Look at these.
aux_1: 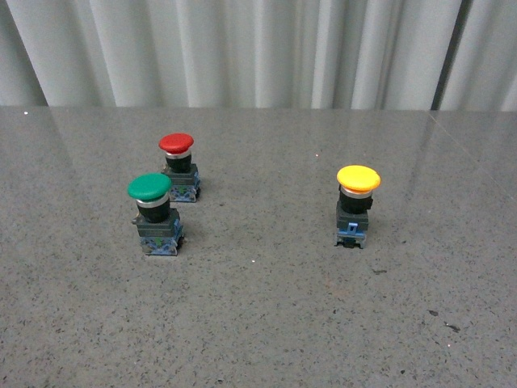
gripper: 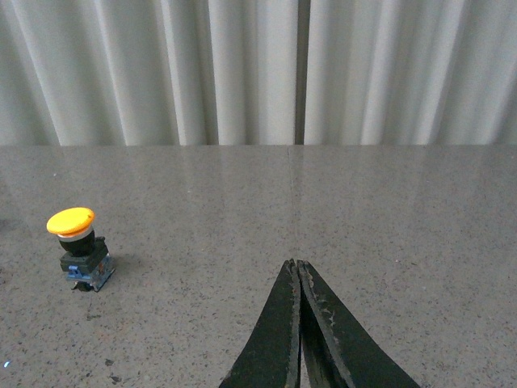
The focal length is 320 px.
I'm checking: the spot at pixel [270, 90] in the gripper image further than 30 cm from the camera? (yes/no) Yes
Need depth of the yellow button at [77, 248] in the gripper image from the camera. 28.6 cm
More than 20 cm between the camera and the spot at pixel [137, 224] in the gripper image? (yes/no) Yes
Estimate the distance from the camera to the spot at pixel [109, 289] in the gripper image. 31.9 cm
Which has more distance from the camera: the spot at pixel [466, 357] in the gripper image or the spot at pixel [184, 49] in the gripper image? The spot at pixel [184, 49] in the gripper image
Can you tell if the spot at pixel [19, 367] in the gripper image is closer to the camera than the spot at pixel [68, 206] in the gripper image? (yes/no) Yes
